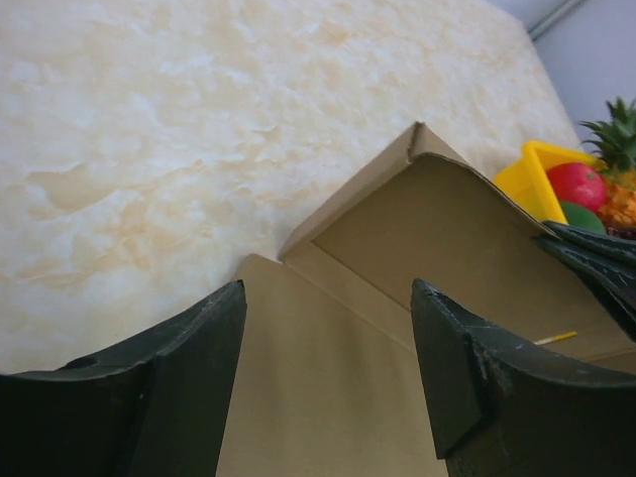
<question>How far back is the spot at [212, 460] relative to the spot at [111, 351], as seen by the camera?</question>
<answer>2.7 cm.</answer>
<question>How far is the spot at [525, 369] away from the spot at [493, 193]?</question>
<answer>14.5 cm.</answer>
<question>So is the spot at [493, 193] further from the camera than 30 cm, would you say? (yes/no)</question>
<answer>No.</answer>
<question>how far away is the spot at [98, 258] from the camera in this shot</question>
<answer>21.8 cm.</answer>
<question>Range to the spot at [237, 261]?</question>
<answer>26.2 cm.</answer>
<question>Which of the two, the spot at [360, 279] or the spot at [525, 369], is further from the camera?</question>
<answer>The spot at [360, 279].</answer>
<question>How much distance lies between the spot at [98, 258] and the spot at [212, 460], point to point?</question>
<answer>15.0 cm.</answer>
